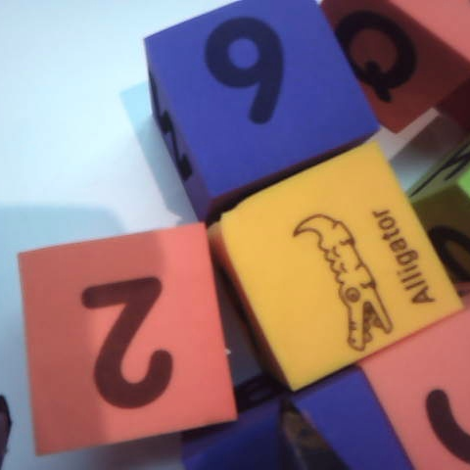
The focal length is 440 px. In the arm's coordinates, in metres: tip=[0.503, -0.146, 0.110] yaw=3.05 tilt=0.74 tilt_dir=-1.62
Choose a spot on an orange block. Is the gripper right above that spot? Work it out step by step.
Orange block: at (127, 354)
Spot straight below the gripper: (148, 404)
Error right in the picture: about -0.006 m
Error up in the picture: about 0.011 m
Picture right, in the arm's axes = (cos(yaw), sin(yaw)) = (cos(3.05), sin(3.05)) = (-0.996, 0.091)
Picture up, in the arm's axes = (-sin(yaw), cos(yaw)) = (-0.091, -0.996)
Move = error right * picture right + error up * picture up = -0.006 * (-0.996, 0.091) + 0.011 * (-0.091, -0.996) = (0.005, -0.012) m
Target = tip + move = (0.503, -0.146) + (0.005, -0.012) = (0.508, -0.158) m
Length of the move = sqrt(0.005^2 + (-0.012)^2) = 0.013 m
Lined up (within 0.02 m)? 0.013 < 0.02, so yes
